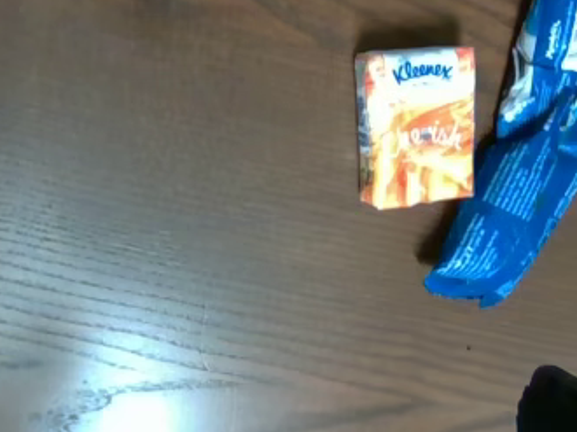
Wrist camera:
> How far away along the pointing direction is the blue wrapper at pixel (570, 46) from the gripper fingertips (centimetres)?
About 20.7 cm along the axis.
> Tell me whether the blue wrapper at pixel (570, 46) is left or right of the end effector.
I'd say right.
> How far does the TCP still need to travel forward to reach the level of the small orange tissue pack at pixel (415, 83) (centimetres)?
18.7 cm more.
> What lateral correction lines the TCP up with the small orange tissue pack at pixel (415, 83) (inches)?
About 3.1 in right, I think.
